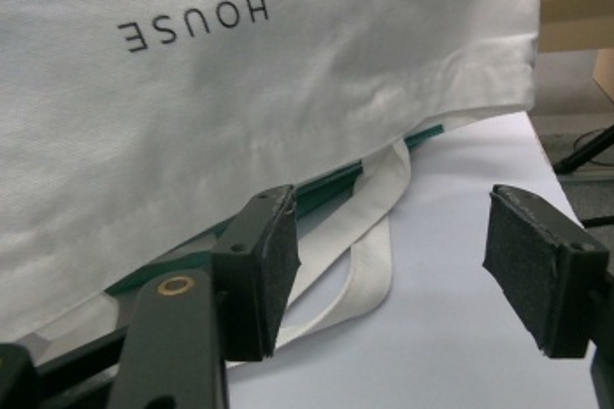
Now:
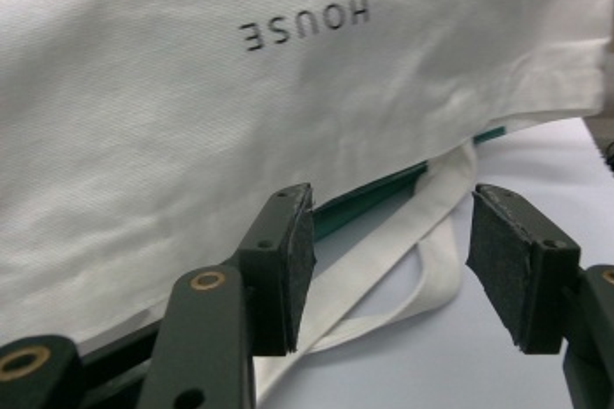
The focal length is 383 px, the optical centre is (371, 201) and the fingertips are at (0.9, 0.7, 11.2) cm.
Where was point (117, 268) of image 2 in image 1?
out of view
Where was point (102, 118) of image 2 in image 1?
out of view
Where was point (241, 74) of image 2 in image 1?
[123, 77]
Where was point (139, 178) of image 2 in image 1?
[6, 192]
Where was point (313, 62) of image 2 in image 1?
[208, 62]
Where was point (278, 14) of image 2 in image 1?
[162, 13]
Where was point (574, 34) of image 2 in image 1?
[503, 29]
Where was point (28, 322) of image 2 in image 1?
out of view
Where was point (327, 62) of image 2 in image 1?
[225, 62]
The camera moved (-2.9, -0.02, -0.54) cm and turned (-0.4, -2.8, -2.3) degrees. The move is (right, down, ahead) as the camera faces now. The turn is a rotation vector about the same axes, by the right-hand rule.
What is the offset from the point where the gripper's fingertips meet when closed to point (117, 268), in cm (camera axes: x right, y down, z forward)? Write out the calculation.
In image 1: out of view, so can't triangulate
Estimated depth ≈ 13.5 cm
Right of the camera = (x - centre x) · depth / focal length = (117 - 371) · 13.5 / 383 = -9.0 cm
Down from the camera = (y - centre y) · depth / focal length = (268 - 201) · 13.5 / 383 = 2.4 cm
From the fingertips = (right, down, depth) - fingertips = (-9.0, 2.4, 13.5) - (0.9, 0.7, 11.2) = (-9.9, 1.7, 2.3) cm
Would closing now pinch that exact spot? no
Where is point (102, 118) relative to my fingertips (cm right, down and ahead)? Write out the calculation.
In image 1: out of view, so can't triangulate
Estimated depth ≈ 12.5 cm
Right of the camera = (x - centre x) · depth / focal length = (102 - 371) · 12.5 / 383 = -8.8 cm
Down from the camera = (y - centre y) · depth / focal length = (118 - 201) · 12.5 / 383 = -2.7 cm
From the fingertips = (right, down, depth) - fingertips = (-8.8, -2.7, 12.5) - (0.9, 0.7, 11.2) = (-9.7, -3.4, 1.3) cm
Would closing now pinch that exact spot? no
